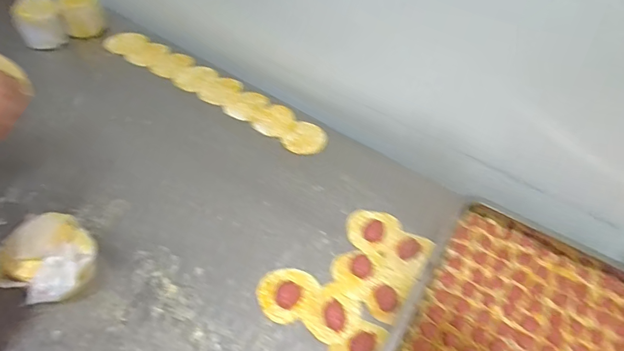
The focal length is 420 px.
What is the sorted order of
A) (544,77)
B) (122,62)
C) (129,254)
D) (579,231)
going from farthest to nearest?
(122,62) → (544,77) → (579,231) → (129,254)

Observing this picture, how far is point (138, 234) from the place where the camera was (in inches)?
25.37

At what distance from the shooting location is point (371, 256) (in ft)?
2.106

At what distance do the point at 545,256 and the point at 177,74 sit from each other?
79.0 cm

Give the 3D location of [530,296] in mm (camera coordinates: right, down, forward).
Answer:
(309, 172, 590)

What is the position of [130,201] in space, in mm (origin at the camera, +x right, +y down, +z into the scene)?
(-298, 43, 688)

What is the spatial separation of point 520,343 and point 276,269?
1.119 ft

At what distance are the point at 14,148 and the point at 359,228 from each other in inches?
23.61

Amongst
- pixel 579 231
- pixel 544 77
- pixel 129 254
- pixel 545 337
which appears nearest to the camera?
pixel 545 337

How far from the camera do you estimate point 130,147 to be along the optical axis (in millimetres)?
754

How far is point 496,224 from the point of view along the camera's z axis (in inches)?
25.99

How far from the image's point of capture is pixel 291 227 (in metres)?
0.669

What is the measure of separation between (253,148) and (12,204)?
393 mm

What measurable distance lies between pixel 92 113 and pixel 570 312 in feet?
2.983

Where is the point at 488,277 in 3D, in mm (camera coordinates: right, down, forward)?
(254, 147, 601)

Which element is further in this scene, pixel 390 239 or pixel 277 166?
pixel 277 166

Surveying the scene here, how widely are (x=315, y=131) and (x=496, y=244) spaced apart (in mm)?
376

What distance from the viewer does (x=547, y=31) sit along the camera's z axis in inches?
31.66

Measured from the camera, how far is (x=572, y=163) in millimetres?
760

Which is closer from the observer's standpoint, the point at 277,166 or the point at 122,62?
the point at 277,166

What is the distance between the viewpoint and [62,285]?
1.696ft

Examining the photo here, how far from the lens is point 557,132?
0.791 meters
